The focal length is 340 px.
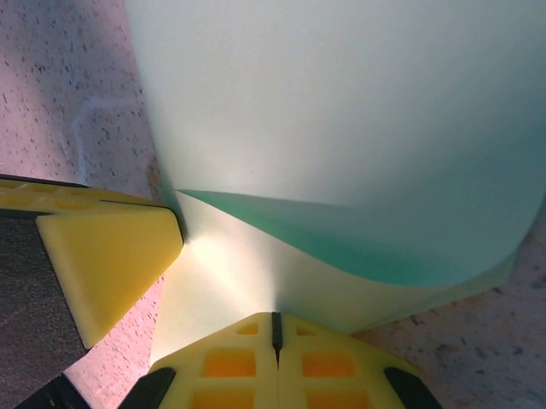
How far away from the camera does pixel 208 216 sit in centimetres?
9.9

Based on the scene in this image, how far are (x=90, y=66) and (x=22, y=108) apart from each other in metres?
0.085

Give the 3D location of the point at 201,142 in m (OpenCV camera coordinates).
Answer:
(-0.020, -0.018, 0.090)

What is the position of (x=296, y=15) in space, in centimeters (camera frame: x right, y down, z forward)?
(0.4, -3.6, 6.1)

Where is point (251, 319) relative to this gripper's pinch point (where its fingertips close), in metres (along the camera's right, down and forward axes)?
(-0.007, -0.006, -0.009)

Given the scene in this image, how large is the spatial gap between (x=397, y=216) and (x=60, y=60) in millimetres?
135

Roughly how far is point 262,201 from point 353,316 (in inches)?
1.36

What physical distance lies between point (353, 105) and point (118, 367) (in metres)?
0.235

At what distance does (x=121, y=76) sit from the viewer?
10.3cm

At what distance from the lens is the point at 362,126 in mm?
61

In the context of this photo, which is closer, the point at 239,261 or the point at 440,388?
the point at 440,388

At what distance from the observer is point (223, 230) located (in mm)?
96

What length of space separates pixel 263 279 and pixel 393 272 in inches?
1.49

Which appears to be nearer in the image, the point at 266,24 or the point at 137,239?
the point at 266,24

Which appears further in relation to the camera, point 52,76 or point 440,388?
point 52,76

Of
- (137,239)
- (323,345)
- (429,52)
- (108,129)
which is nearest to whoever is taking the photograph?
(429,52)

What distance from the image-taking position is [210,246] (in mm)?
104

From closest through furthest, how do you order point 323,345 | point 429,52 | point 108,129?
point 429,52 < point 323,345 < point 108,129

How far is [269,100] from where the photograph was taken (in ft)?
0.235

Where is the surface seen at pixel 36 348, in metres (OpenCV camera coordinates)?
(-0.055, 0.033, 0.077)

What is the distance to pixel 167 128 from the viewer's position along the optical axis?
9.8 centimetres

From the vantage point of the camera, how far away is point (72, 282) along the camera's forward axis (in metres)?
0.077

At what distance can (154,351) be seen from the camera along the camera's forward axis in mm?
166

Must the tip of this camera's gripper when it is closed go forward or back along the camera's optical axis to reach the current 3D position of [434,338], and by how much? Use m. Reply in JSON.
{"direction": "back", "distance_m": 0.027}

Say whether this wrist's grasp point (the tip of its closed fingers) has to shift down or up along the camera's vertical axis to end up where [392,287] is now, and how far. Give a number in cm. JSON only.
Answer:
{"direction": "up", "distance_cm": 1.8}

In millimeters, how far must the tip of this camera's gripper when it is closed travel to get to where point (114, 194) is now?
68

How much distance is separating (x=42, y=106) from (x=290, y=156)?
139mm
